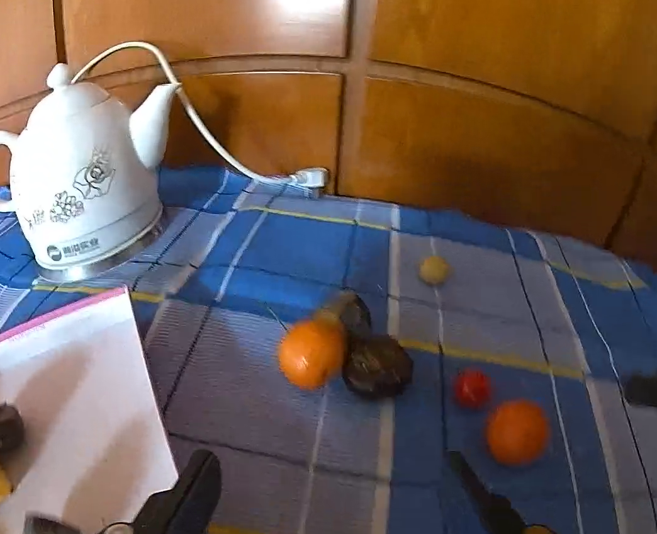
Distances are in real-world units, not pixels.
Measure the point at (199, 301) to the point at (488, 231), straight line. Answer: 31.5 cm
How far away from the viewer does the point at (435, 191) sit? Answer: 46.0 cm
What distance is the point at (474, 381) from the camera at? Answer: 22.6 cm
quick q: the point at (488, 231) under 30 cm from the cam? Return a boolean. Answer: False
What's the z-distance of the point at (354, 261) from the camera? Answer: 34.7 cm
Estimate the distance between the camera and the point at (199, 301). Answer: 28.4 cm
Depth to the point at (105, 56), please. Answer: 38.3 cm
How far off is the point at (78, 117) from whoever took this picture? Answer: 26.5 cm
